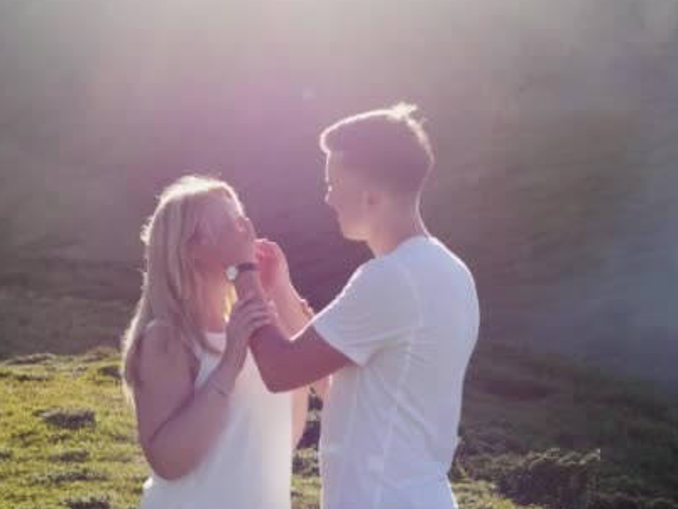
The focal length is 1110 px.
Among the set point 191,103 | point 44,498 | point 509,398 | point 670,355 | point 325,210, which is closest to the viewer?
point 44,498

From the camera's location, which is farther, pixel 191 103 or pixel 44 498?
pixel 191 103

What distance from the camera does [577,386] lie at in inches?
843

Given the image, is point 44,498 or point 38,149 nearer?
point 44,498

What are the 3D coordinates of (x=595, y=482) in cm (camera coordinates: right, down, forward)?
(307, 273, 1325)

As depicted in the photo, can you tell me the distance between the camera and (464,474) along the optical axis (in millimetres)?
13528

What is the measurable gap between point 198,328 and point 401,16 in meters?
57.8

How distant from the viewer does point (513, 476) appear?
13.3 metres

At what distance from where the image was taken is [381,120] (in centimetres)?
370

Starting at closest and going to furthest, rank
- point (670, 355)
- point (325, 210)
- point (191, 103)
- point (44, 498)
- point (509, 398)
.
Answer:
1. point (44, 498)
2. point (509, 398)
3. point (670, 355)
4. point (325, 210)
5. point (191, 103)

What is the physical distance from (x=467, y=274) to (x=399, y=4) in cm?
5859

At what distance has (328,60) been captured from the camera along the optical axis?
57.7m

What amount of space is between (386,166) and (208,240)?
2.36 feet

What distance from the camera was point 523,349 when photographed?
24.9m

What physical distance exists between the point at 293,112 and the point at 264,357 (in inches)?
2067

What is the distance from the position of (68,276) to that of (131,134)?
22491 millimetres

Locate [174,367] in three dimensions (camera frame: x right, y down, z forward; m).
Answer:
(-0.56, 0.39, 3.79)

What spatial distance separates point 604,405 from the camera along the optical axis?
20.2 m

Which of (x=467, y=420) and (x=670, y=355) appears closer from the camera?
(x=467, y=420)

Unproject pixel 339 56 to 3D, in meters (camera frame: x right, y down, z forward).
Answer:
(0.00, -10.34, 57.85)

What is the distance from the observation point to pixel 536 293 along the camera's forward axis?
33.0m

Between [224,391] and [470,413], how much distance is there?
14.5m

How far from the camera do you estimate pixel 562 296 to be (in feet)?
106
